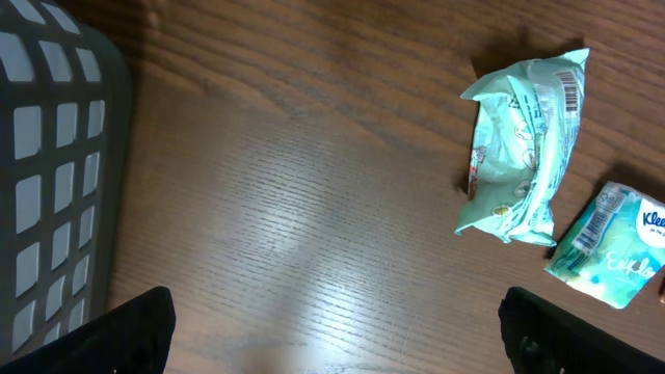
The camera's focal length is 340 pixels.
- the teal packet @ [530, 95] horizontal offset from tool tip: Right by 10.7 centimeters.
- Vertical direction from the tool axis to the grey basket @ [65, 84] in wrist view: Up.
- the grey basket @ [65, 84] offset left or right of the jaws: Left by 12.8 centimeters.
